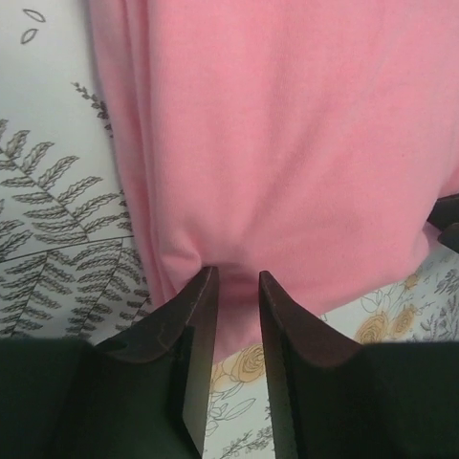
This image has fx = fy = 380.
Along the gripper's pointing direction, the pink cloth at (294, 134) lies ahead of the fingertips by 0.035 m.
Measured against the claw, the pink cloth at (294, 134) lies right.
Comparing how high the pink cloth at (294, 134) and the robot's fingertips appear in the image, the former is higher.
